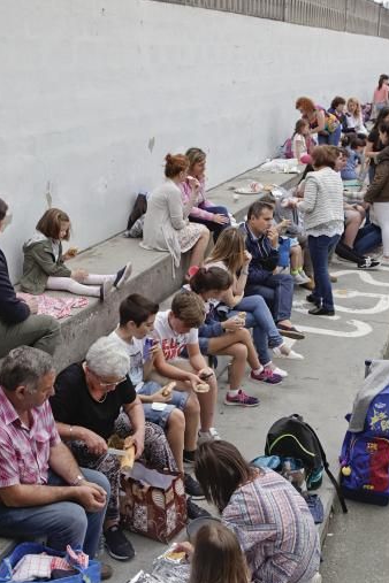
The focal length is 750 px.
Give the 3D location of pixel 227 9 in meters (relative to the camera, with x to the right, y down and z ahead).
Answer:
(0.47, -3.98, 10.84)

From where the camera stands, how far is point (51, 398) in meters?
3.91

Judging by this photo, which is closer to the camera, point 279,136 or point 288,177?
point 288,177

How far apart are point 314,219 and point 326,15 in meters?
11.5

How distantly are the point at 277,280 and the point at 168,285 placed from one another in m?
1.06

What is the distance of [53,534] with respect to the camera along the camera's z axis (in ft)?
11.1

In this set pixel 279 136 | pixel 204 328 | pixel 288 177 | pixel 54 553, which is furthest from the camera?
pixel 279 136

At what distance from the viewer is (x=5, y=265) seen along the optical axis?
4.45 meters

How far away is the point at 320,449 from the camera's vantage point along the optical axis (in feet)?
14.9

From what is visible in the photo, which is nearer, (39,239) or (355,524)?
(355,524)

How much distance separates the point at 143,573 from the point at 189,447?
118 cm

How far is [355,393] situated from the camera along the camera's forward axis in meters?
6.02

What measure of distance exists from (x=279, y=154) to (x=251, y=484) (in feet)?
36.8

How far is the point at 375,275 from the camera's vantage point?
374 inches

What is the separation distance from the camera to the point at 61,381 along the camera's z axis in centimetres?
391

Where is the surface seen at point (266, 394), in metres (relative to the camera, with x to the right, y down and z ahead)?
(0.58, 0.83, 6.01)

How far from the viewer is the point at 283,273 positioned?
7012mm

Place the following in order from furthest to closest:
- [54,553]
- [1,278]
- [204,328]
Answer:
[204,328] > [1,278] > [54,553]

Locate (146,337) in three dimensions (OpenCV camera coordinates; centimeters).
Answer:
(-30, 29, 476)

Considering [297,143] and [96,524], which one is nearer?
[96,524]

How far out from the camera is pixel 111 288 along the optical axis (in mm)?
5937

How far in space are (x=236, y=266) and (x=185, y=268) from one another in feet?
5.33

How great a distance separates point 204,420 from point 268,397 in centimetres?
102
